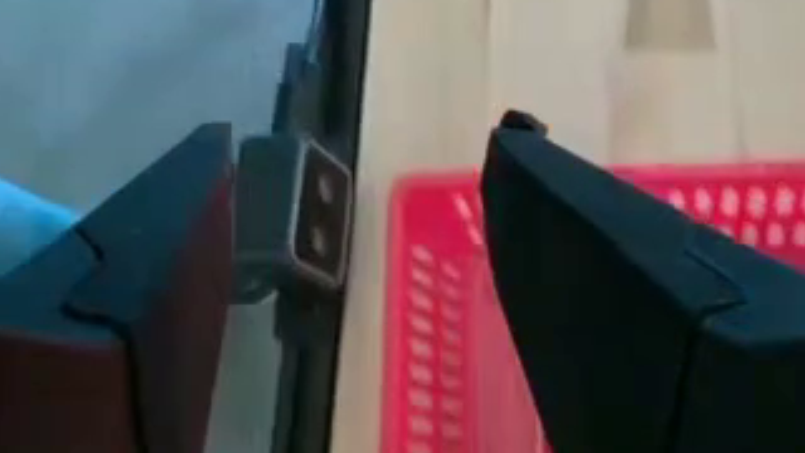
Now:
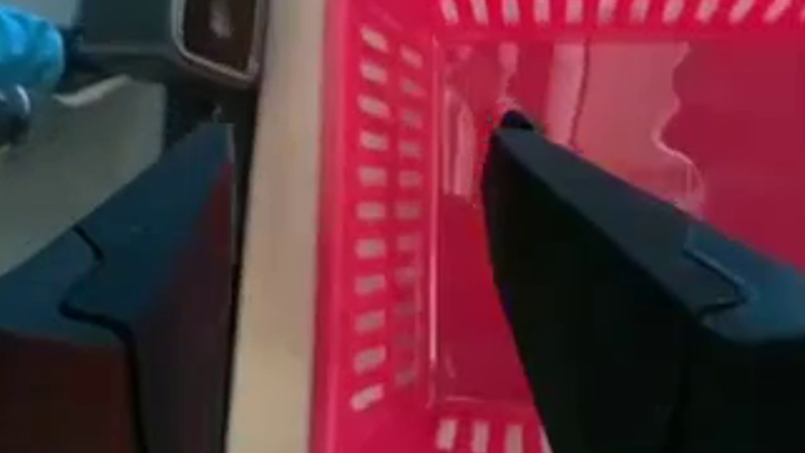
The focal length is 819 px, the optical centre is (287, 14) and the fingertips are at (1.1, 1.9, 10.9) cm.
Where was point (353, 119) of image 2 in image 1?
[407, 308]
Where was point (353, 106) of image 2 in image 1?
[407, 300]
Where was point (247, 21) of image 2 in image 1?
[337, 244]
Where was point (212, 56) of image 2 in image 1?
[314, 264]
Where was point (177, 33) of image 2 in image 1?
[291, 244]
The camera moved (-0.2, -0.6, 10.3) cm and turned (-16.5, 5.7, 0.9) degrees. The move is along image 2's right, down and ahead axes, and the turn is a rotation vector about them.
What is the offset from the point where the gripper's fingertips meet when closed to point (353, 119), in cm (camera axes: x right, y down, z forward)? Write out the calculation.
Same point in image 1: (407, 308)
Lens distortion: too large to triangulate
Depth by eye ~ 15.6 cm
Right of the camera = (x - centre x) * depth / focal length = (353 - 287) * 15.6 / 819 = 1.3 cm
Down from the camera = (y - centre y) * depth / focal length = (119 - 14) * 15.6 / 819 = 2.0 cm
Offset = (right, down, depth) - fingertips = (1.3, 2.0, 15.6) - (1.1, 1.9, 10.9) = (0.2, 0.1, 4.7) cm
Would the fingertips close on that exact spot? no
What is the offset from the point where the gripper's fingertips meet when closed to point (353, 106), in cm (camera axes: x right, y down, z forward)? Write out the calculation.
Same point in image 1: (407, 300)
Lens distortion: small
Without the rotation = (407, 300) rotated by (16.5, -5.7, -0.9) degrees = (322, 51)
Parallax in y = 51 - 106 = -55 px
Pixels from centre = 51 - 14 = 37 px
Depth = (focal length * move down - pixels from centre * move ahead) / parallax = (819 * (-0.6) - 37 * 10.3) / (-55) = (-491.4 - 381.1) / (-55) = -872.5 / (-55) = 15.9 cm
Right of the camera = (x - centre x) * depth / focal length = (353 - 287) * 15.9 / 819 = 1.3 cm
Down from the camera = (y - centre y) * depth / focal length = (106 - 14) * 15.9 / 819 = 1.8 cm
Offset = (right, down, depth) - fingertips = (1.3, 1.8, 15.9) - (1.1, 1.9, 10.9) = (0.2, -0.1, 5.0) cm
Would the fingertips close on that exact spot? no
